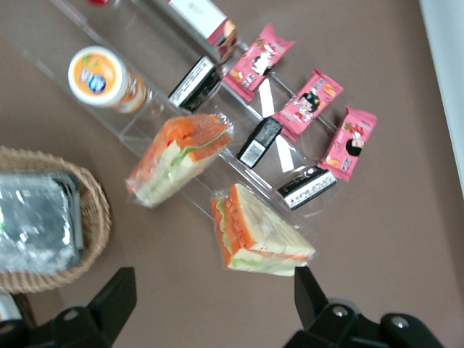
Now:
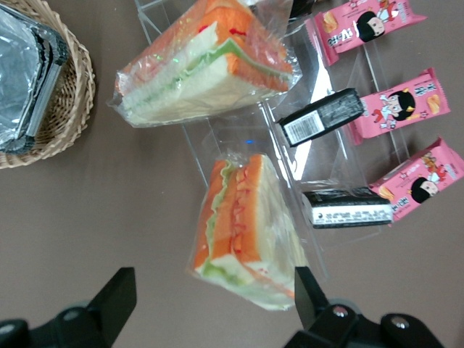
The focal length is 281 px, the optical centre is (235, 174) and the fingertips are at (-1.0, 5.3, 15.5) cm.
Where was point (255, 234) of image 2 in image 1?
[248, 231]
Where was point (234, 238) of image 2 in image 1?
[240, 239]
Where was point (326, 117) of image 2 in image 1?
[262, 140]
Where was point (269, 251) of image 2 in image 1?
[261, 236]
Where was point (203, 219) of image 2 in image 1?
[219, 238]
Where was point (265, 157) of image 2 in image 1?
[238, 184]
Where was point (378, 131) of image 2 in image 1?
[305, 125]
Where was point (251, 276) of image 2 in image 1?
[259, 255]
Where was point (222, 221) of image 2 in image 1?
[230, 234]
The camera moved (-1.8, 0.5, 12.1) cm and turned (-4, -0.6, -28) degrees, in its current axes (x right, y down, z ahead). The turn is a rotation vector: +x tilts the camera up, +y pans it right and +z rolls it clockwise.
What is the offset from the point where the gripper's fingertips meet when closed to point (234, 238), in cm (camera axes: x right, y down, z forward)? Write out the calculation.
In image 1: (240, 239)
Lens distortion: small, but the point shifts too little to triangulate reliably
Estimated depth ≈ 16.1 cm
Right of the camera = (x - centre x) × depth / focal length = (234 - 235) × 16.1 / 281 = -0.1 cm
Down from the camera = (y - centre y) × depth / focal length = (238 - 174) × 16.1 / 281 = 3.7 cm
Offset = (right, down, depth) - fingertips = (-0.1, 3.7, 16.1) - (-1.0, 5.3, 15.5) = (0.9, -1.6, 0.6) cm
Would the fingertips close on that exact spot? maybe
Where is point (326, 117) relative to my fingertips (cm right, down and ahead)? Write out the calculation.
In image 1: (262, 140)
Lens distortion: small
Without the rotation = (262, 140) rotated by (4, 0.6, 28) degrees = (283, 138)
Shift in x = 283 - 326 = -43 px
Pixels from centre = 283 - 235 = 48 px
Depth = (focal length × move right - pixels from centre × move ahead) / shift = (281 × (-1.8) - 48 × 12.1) / (-43) = (-505.8 - 580.8) / (-43) = -1086.6 / (-43) = 25.3 cm
Right of the camera = (x - centre x) × depth / focal length = (326 - 235) × 25.3 / 281 = 8.2 cm
Down from the camera = (y - centre y) × depth / focal length = (117 - 174) × 25.3 / 281 = -5.1 cm
Offset = (right, down, depth) - fingertips = (8.2, -5.1, 25.3) - (-1.0, 5.3, 15.5) = (9.2, -10.4, 9.8) cm
Would the fingertips close on that exact spot? no
